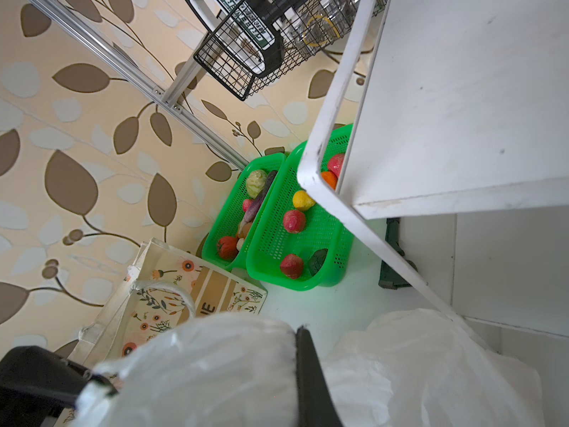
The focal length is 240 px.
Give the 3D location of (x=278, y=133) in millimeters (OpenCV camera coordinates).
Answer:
(-14, -219, 697)

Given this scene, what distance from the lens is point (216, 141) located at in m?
0.847

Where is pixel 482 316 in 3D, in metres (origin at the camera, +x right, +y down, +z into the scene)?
(0.156, 0.076, 0.181)

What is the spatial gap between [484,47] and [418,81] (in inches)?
0.97

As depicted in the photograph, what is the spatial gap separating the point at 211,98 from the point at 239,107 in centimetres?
9.1

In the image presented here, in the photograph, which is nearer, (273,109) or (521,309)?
(521,309)

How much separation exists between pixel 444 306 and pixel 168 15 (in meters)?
0.676

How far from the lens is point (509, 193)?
0.064 m

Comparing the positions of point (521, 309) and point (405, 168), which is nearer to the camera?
point (405, 168)

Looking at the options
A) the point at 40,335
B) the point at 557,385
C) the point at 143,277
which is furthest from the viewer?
the point at 40,335

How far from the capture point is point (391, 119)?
0.348 ft

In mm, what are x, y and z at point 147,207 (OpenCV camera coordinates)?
(-405, -18, 732)

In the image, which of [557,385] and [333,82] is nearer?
[333,82]

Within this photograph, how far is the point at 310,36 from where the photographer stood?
265 millimetres

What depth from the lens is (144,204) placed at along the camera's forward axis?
0.729 m

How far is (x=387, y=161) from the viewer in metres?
0.096

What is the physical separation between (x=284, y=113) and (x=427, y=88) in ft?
1.831

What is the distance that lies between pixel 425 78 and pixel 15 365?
0.273 m

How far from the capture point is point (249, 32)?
29.3 cm

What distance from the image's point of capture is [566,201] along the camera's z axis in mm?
58

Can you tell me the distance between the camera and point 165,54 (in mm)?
613

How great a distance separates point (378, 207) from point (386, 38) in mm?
115

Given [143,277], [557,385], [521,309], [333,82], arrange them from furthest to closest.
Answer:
[143,277] > [557,385] > [521,309] > [333,82]
